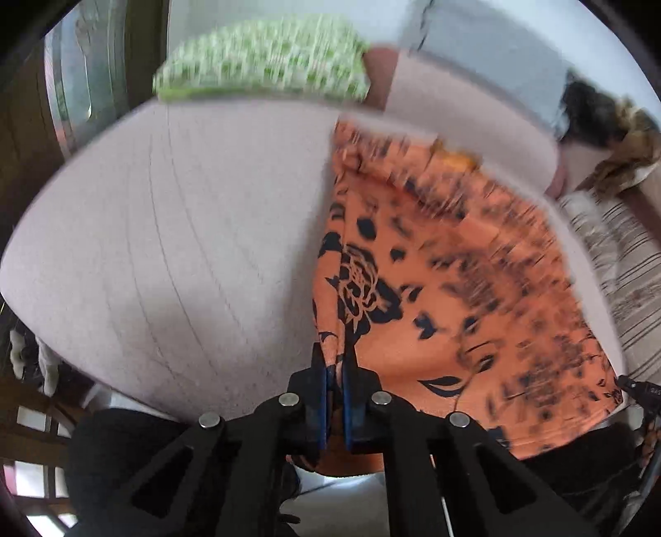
Measured from the camera, point column 519, row 383 sits behind point column 173, row 407 by 6 centimetres.
From point column 358, row 76 to the pale quilted bed seen at column 186, row 248 it is 56 centimetres.
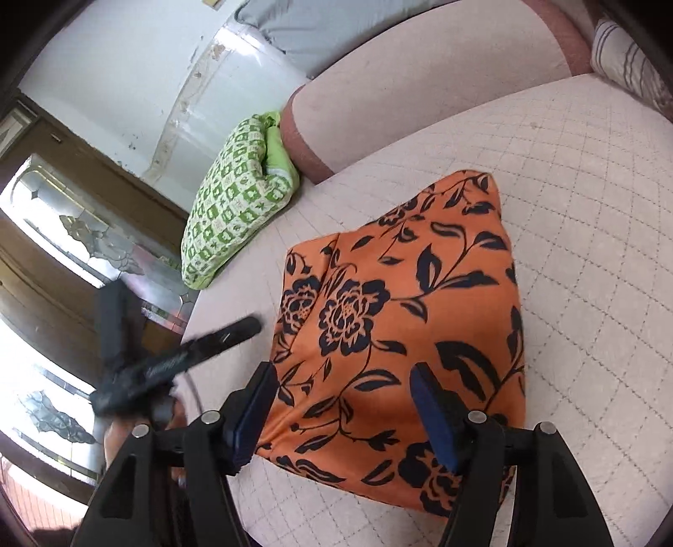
Measured from the camera, point column 186, row 296 sits behind point column 510, row 173 by 92 centimetres.
From point column 510, row 173 to point column 533, row 292 it is 17 centimetres.
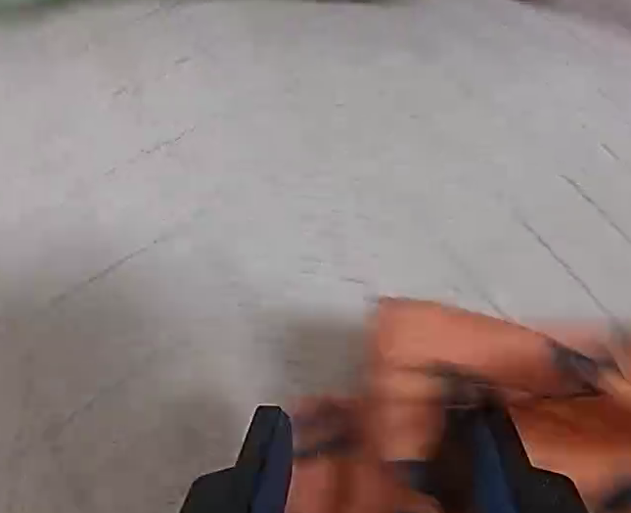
Measured from the camera, point column 125, row 360 sits behind point column 609, row 471 by 4 centimetres.
From point column 459, row 25 to point column 262, row 119 it is 13 centimetres.
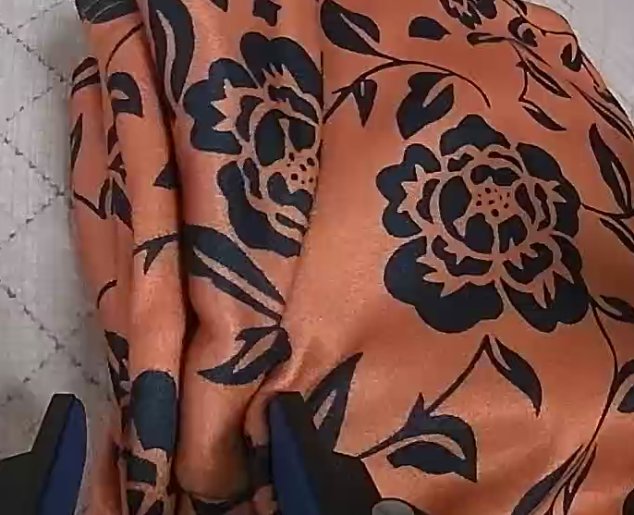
Measured from the camera, point column 432, row 108 sits behind point column 210, row 451 by 6 centimetres.
From point column 77, row 91 to point column 77, row 312 it is 7 centimetres.
